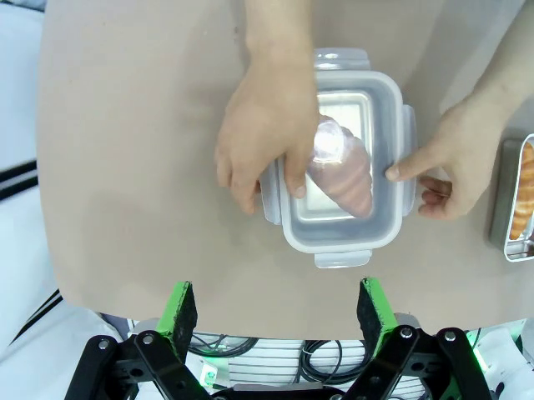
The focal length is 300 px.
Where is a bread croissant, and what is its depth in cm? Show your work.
Pixel: (350, 174)
Endpoints: (322, 190), (363, 145)
Size in pixels = √((363 − 322)² + (190 − 145)²) = 61 px
Physical size ≈ 6.8 cm
Distance = focal length × physical size / size in pixels = 300 × 6.8 / 61 = 33.4 cm
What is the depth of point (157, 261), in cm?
40.8
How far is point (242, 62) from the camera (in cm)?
33.1
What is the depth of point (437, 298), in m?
0.406
